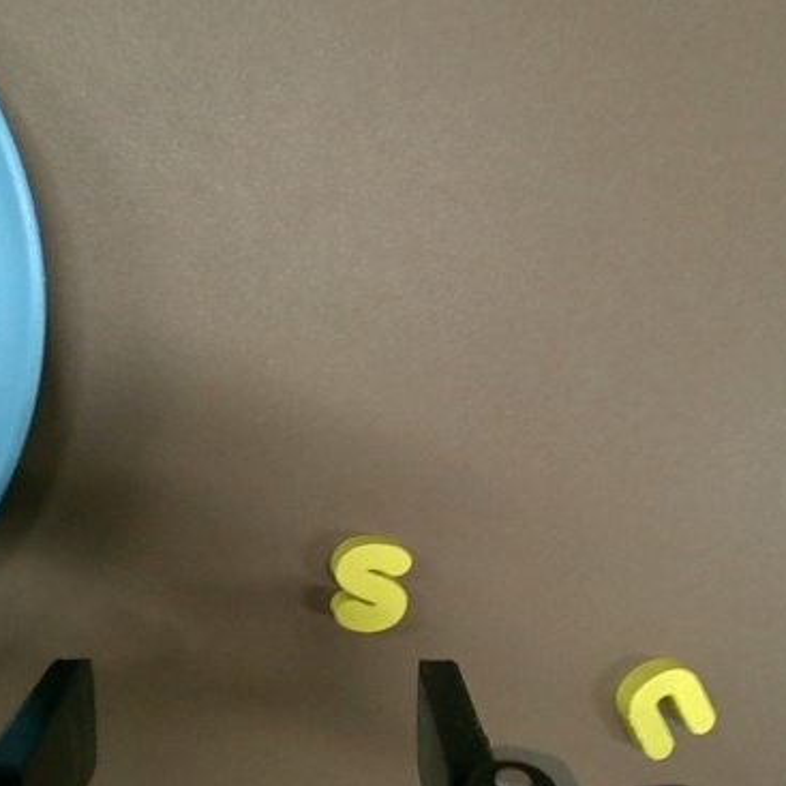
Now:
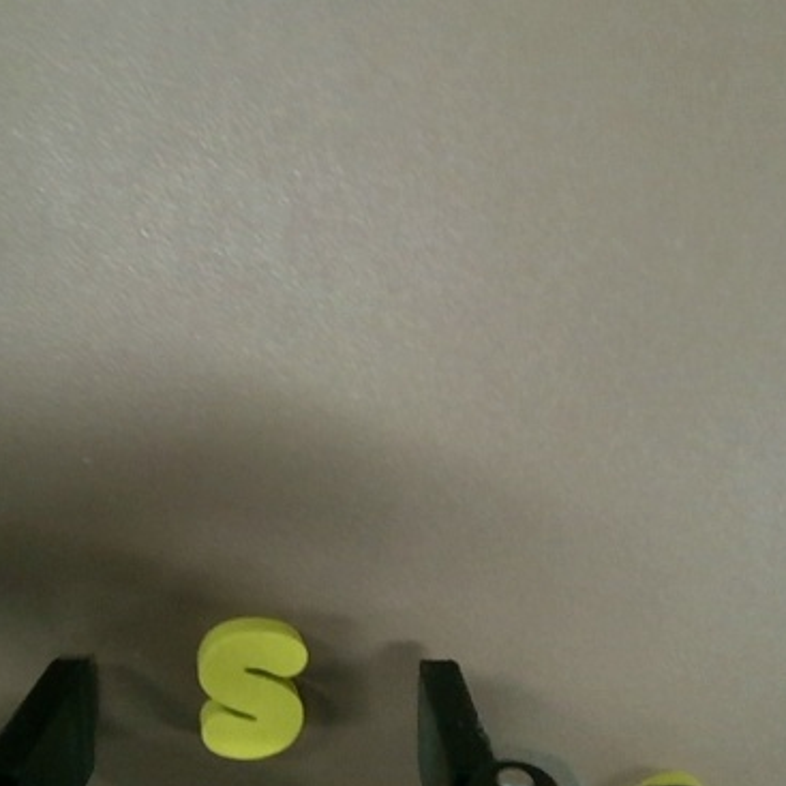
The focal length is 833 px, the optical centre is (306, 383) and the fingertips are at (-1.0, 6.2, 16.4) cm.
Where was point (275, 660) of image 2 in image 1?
[388, 564]
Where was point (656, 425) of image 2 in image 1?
[664, 406]
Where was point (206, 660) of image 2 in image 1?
[340, 563]
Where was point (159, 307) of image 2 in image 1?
[313, 314]
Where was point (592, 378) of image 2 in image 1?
[618, 371]
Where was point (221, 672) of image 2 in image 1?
[350, 572]
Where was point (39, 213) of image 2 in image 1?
[233, 244]
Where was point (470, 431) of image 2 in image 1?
[529, 406]
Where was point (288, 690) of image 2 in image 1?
[396, 585]
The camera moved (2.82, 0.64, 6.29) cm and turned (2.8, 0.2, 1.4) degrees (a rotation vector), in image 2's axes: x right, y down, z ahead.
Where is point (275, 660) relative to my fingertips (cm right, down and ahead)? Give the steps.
Match in image 1: (388, 564)
Lens distortion: small
Corrected for the turn = (388, 564) rotated by (-2.8, -0.2, -1.4) degrees = (391, 605)
Shift in x = 391 - 275 = 116 px
Pixels from centre = 391 - 306 = 85 px
Depth = (focal length * move right - pixels from centre * move ahead) / shift = (833 * 2.82 - 85 * 6.29) / 116 = (2349.06 - 534.65) / 116 = 1814.41 / 116 = 15.6 cm
Right of the camera = (x - centre x) * depth / focal length = (275 - 306) * 15.6 / 833 = -0.6 cm
Down from the camera = (y - centre y) * depth / focal length = (660 - 383) * 15.6 / 833 = 5.2 cm
Offset = (right, down, depth) - fingertips = (-0.6, 5.2, 15.6) - (-1.0, 6.2, 16.4) = (0.4, -1.0, -0.8) cm
Between the fingers? maybe
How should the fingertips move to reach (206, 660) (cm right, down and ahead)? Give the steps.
Match in image 1: (340, 563)
Lens distortion: small
Corrected for the turn = (340, 563) rotated by (-2.8, -0.2, -1.4) degrees = (342, 605)
Shift in x = 342 - 206 = 136 px
Pixels from centre = 342 - 306 = 36 px
Depth = (focal length * move right - pixels from centre * move ahead) / shift = (833 * 2.82 - 36 * 6.29) / 136 = (2349.06 - 226.44) / 136 = 2122.62 / 136 = 15.6 cm
Right of the camera = (x - centre x) * depth / focal length = (206 - 306) * 15.6 / 833 = -1.9 cm
Down from the camera = (y - centre y) * depth / focal length = (660 - 383) * 15.6 / 833 = 5.2 cm
Offset = (right, down, depth) - fingertips = (-1.9, 5.2, 15.6) - (-1.0, 6.2, 16.4) = (-0.9, -1.0, -0.8) cm
Between the fingers? maybe
